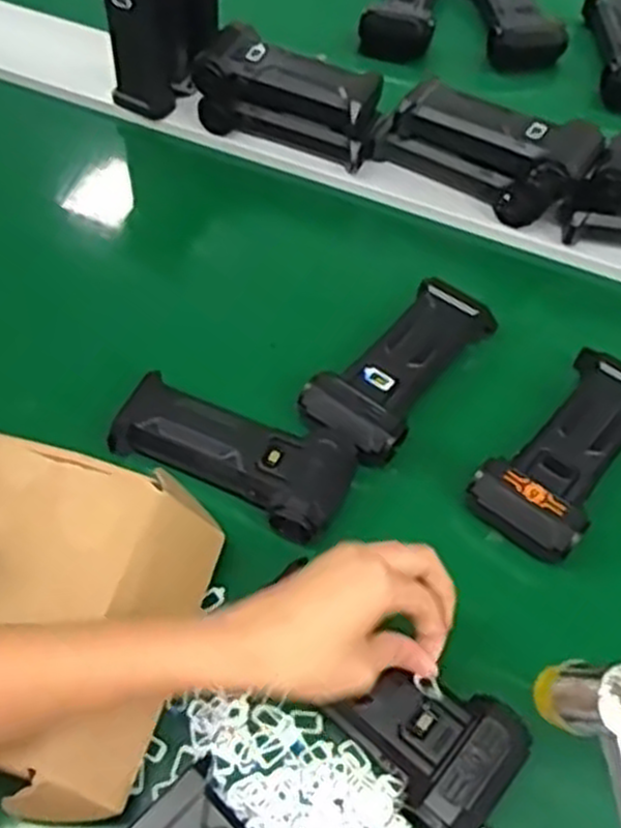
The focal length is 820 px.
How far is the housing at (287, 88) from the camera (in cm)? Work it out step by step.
Opposite edges: (193, 64), (378, 116)
Physical size ≈ 16.7 cm
Apparent size = √((378 − 193)² + (116 − 64)²) = 192 px
Depth = focal length × physical size ÷ apparent size = 820 × 16.7 ÷ 192 = 71.3 cm
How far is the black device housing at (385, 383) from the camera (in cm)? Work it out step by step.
Opposite edges: (455, 289), (337, 433)
Physical size ≈ 13.2 cm
Apparent size = √((455 − 337)² + (433 − 289)²) = 186 px
Depth = focal length × physical size ÷ apparent size = 820 × 13.2 ÷ 186 = 58.2 cm
